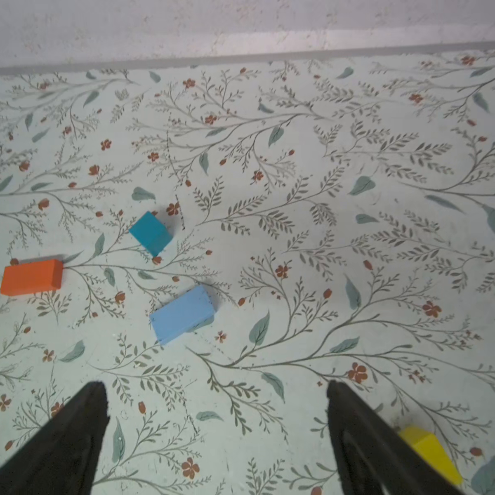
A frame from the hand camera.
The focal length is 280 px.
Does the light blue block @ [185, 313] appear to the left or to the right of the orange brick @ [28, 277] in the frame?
Right
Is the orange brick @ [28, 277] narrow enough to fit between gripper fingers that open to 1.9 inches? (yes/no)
Yes
